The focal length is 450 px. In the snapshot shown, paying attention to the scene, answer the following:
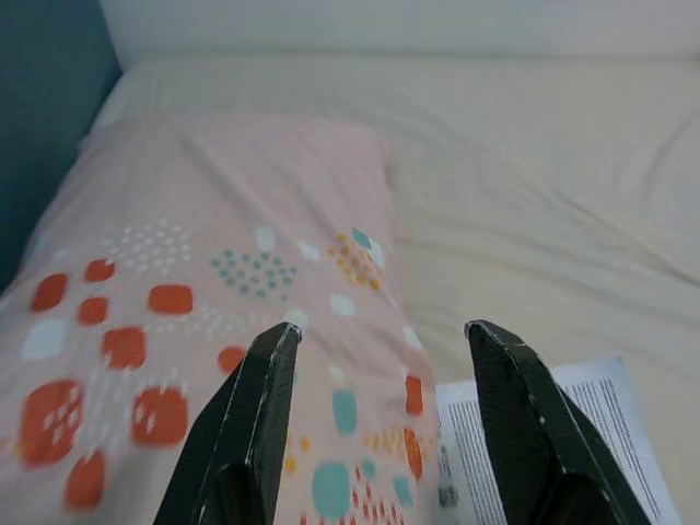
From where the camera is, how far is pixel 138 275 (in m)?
0.31

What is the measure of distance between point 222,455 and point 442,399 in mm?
349

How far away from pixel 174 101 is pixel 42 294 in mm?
521

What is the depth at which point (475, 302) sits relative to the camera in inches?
18.95

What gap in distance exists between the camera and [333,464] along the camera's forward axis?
0.26 m

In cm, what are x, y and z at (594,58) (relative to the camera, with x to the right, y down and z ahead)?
(50.0, -42.1, 93.2)

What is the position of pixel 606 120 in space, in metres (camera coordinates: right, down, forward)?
(0.439, -0.243, 0.779)

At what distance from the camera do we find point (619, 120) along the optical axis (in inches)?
30.82

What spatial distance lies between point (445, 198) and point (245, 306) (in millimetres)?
372

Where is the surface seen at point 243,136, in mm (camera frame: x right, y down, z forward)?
(-112, -126, 454)

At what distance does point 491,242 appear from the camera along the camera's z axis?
546 millimetres

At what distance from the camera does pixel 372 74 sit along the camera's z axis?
82.8 centimetres

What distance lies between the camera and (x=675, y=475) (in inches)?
15.28

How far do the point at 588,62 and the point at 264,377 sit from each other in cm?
106.0

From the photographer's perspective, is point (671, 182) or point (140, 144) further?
point (671, 182)

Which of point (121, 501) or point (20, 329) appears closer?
point (121, 501)

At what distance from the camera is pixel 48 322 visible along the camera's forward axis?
0.910ft

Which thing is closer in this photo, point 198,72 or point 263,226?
point 263,226

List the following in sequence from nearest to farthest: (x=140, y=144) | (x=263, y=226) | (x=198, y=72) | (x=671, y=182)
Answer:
(x=263, y=226) → (x=140, y=144) → (x=671, y=182) → (x=198, y=72)

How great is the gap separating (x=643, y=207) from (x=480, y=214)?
0.790ft

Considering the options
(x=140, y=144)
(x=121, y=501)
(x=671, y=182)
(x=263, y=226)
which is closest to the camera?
(x=121, y=501)

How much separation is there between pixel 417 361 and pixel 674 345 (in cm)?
30.8

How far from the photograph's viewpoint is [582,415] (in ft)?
0.25
